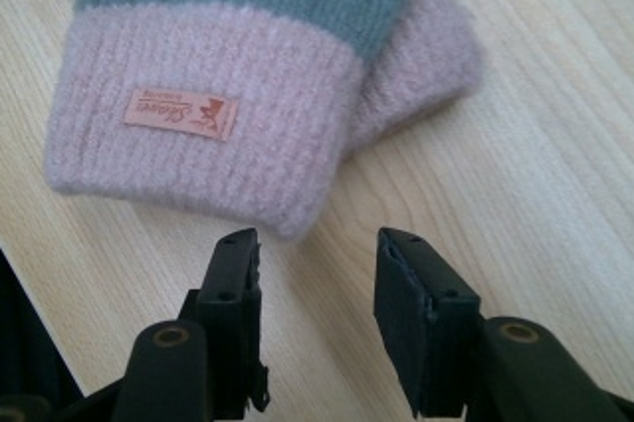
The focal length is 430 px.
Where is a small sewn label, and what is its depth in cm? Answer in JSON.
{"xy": [181, 113], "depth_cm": 10.6}
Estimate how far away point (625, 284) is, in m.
0.127
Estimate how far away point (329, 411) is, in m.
0.138
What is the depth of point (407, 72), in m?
0.122
